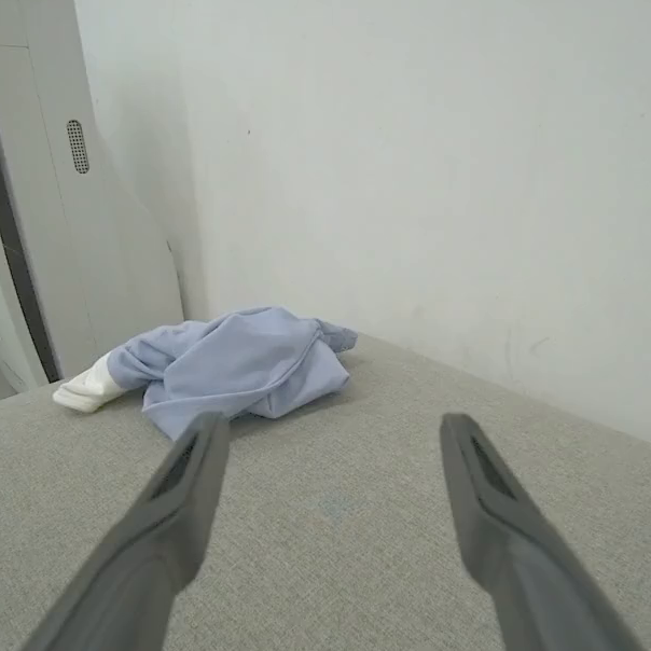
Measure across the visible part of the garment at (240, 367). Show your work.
True span ≈ 27.2 cm
Opposite edges: (61, 404), (355, 344)
Span in pixels = sqrt((355 - 61)^2 + (404 - 344)^2) = 300 px
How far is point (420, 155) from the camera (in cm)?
67.0
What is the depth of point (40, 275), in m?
0.927
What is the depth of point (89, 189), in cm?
93.5
